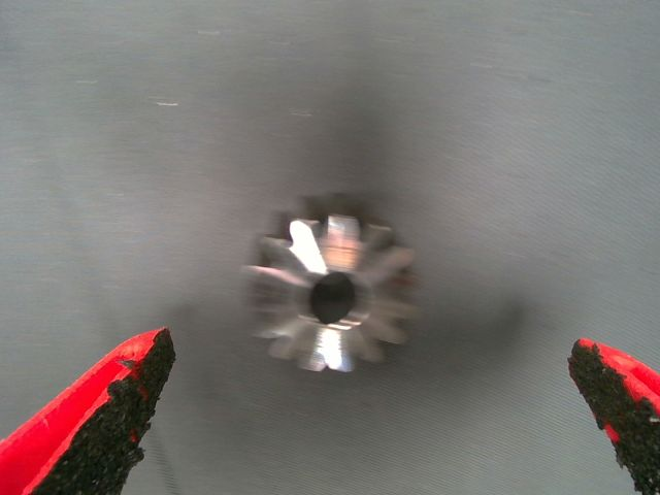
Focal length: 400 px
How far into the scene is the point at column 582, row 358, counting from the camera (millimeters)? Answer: 92 millimeters
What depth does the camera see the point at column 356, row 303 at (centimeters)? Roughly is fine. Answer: 10 centimeters
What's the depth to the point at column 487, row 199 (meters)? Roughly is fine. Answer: 0.12 meters
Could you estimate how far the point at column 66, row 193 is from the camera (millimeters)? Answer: 109 millimeters
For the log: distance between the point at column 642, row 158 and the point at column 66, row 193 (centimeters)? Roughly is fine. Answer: 17 centimeters
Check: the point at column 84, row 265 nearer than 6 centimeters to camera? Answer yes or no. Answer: no
